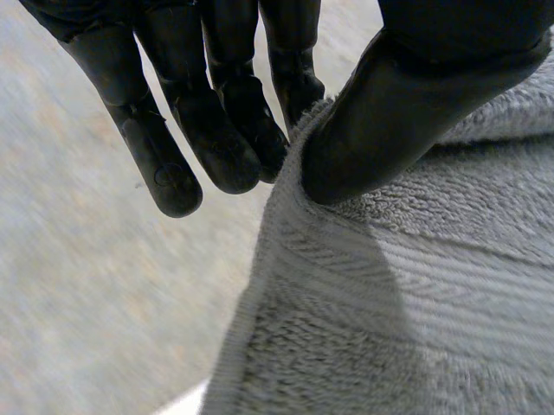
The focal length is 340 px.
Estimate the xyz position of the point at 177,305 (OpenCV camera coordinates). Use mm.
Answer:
(-150, 142, 503)

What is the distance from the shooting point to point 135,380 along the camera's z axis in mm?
474

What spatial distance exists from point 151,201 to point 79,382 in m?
0.26

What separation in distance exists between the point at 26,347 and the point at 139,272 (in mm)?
159

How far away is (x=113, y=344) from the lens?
467 millimetres

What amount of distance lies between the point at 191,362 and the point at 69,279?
209 millimetres

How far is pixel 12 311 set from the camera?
1.397ft

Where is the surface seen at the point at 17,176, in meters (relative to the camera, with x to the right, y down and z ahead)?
(-0.338, -0.044, 0.437)

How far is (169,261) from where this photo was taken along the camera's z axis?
0.50 metres

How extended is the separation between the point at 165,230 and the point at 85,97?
0.22 metres

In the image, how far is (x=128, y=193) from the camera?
488mm

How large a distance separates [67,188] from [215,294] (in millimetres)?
256

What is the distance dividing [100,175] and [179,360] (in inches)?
11.48

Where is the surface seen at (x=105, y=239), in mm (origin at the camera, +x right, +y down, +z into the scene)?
(-241, 41, 472)

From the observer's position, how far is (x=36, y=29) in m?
0.46

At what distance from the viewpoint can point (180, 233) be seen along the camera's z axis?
512 millimetres

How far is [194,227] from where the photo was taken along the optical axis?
20.51 inches

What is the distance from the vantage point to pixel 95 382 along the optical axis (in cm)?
45.5
